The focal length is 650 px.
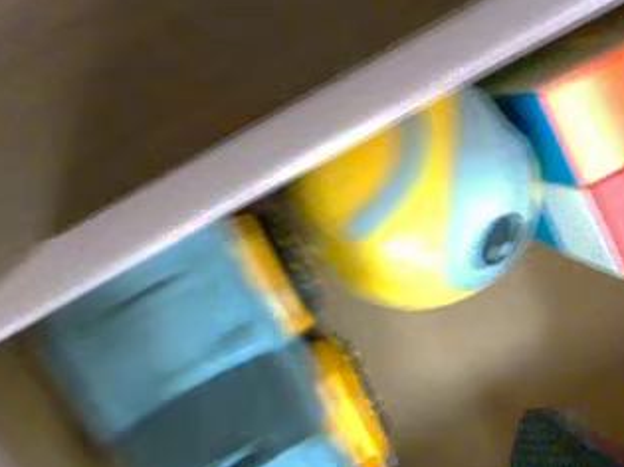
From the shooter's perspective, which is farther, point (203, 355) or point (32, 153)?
point (32, 153)

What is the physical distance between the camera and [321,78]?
0.20 meters

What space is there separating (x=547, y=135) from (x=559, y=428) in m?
0.09

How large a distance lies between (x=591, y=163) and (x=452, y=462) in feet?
0.38

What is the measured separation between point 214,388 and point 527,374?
0.398ft

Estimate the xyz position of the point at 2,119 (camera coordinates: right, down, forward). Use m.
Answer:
(-0.095, -0.035, 0.186)

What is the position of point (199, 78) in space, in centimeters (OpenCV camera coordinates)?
(-3.4, -4.7, 19.1)

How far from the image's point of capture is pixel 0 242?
0.631ft

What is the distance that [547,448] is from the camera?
0.09m

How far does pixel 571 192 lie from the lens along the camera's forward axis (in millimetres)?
164

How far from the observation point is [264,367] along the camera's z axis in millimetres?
142

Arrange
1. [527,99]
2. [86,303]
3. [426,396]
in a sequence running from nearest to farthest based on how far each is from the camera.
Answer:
1. [86,303]
2. [527,99]
3. [426,396]

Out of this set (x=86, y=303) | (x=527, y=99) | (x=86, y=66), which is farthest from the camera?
(x=86, y=66)

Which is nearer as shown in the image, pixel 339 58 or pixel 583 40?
pixel 583 40

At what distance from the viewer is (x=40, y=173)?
190 mm

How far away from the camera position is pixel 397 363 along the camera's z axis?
0.21 m

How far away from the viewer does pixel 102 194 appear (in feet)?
0.64

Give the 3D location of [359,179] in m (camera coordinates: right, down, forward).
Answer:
(0.010, -0.012, 0.150)

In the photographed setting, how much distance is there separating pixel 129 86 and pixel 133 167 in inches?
0.98

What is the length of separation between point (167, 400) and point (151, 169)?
0.260 ft

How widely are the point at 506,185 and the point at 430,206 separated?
1.8 centimetres

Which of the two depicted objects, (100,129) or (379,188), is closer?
(379,188)

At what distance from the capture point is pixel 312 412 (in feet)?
0.45
